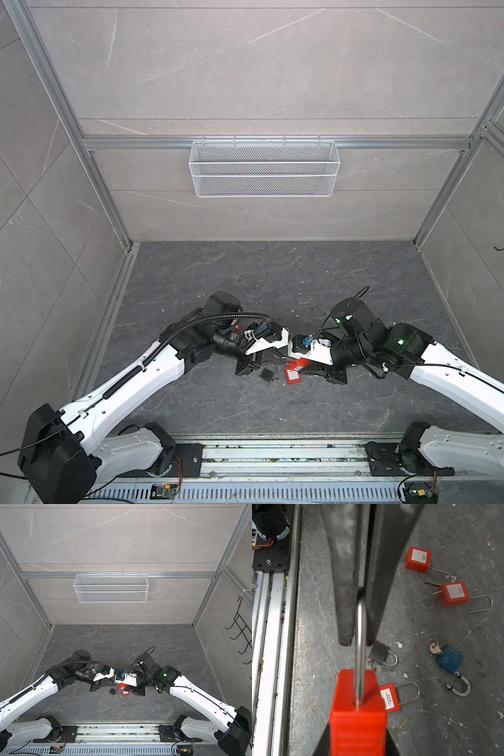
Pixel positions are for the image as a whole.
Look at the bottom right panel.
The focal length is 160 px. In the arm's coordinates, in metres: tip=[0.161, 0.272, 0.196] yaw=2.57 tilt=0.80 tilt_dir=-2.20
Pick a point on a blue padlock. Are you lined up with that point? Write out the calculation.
Blue padlock: pixel (448, 658)
Spot straight below the gripper: (354, 724)
Gap right in the picture ≈ 0.176 m
Gap up in the picture ≈ 0.067 m
Picture right, in the arm's axes = (cos(yaw), sin(yaw)) = (cos(2.57), sin(2.57)) = (-0.841, 0.541)
Picture up, in the arm's axes = (-sin(yaw), cos(yaw)) = (-0.541, -0.841)
Move = gap right · picture right + gap up · picture up = 0.176 · (-0.841, 0.541) + 0.067 · (-0.541, -0.841) = (-0.184, 0.039) m
Goal = tip + move = (0.161, 0.272) + (-0.184, 0.039) = (-0.023, 0.311) m
Distance to move = √((-0.184)² + 0.039²) = 0.188 m
Lined up (within 0.02 m)? 0.188 ≥ 0.02, so no
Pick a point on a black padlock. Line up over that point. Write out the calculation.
Black padlock: pixel (379, 651)
Spot straight below the gripper: (354, 724)
Gap right in the picture ≈ 0.054 m
Gap up in the picture ≈ 0.079 m
Picture right, in the arm's axes = (cos(yaw), sin(yaw)) = (cos(2.57), sin(2.57)) = (-0.841, 0.541)
Picture up, in the arm's axes = (-sin(yaw), cos(yaw)) = (-0.541, -0.841)
Move = gap right · picture right + gap up · picture up = 0.054 · (-0.841, 0.541) + 0.079 · (-0.541, -0.841) = (-0.088, -0.037) m
Goal = tip + move = (0.161, 0.272) + (-0.088, -0.037) = (0.073, 0.235) m
Distance to move = √((-0.088)² + (-0.037)²) = 0.095 m
Lined up already (within 0.02 m)? 0.095 ≥ 0.02, so no
